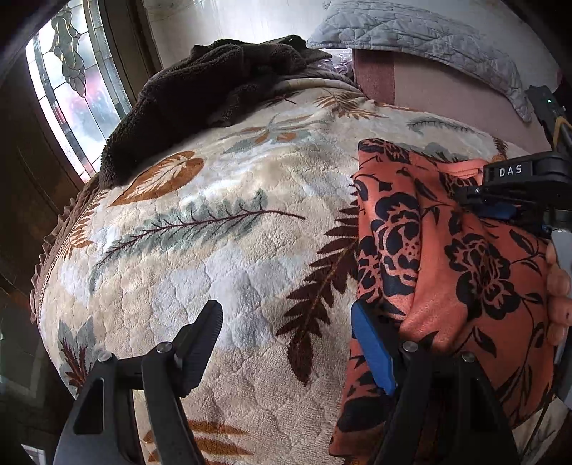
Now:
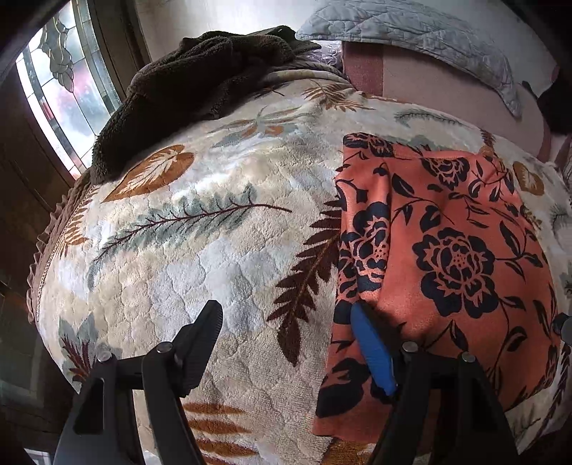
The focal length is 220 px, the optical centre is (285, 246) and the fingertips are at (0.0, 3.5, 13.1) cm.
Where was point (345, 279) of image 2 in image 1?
[363, 290]
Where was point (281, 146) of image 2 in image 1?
[294, 152]
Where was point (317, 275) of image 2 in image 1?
[333, 286]
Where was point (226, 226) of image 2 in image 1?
[234, 233]
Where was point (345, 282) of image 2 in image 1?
[363, 294]
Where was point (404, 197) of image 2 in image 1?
[429, 200]
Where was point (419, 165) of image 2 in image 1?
[436, 173]
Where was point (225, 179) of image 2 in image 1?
[235, 184]
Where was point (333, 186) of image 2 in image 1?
[349, 192]
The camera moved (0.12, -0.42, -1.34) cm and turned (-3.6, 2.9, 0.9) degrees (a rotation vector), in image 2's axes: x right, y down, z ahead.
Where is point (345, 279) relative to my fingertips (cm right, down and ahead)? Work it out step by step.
Same point in image 1: (363, 290)
Lens distortion: small
Without the rotation = (363, 290) rotated by (3.6, -2.9, -0.9) degrees = (351, 274)
Disparity in x = 351 - 345 = 6 px, too small to triangulate
Depth: about 13.9 cm
Right of the camera: about 3.9 cm
Down from the camera: about 2.2 cm
Offset = (right, down, depth) - fingertips = (3.9, 2.2, 13.9) - (0.0, 3.5, 13.1) = (3.9, -1.3, 0.8) cm
Would the fingertips close on that exact spot? maybe
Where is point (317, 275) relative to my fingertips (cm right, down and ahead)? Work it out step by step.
Same point in image 1: (333, 286)
Lens distortion: small
Without the rotation = (333, 286) rotated by (3.6, -2.9, -0.9) degrees = (322, 271)
Disparity in x = 322 - 317 = 5 px, too small to triangulate
Depth: about 16.6 cm
Right of the camera = (x - centre x) * depth / focal length = (317 - 285) * 16.6 / 220 = 2.4 cm
Down from the camera = (y - centre y) * depth / focal length = (275 - 246) * 16.6 / 220 = 2.2 cm
Offset = (right, down, depth) - fingertips = (2.4, 2.2, 16.6) - (0.0, 3.5, 13.1) = (2.4, -1.3, 3.5) cm
Would the fingertips close on that exact spot? no
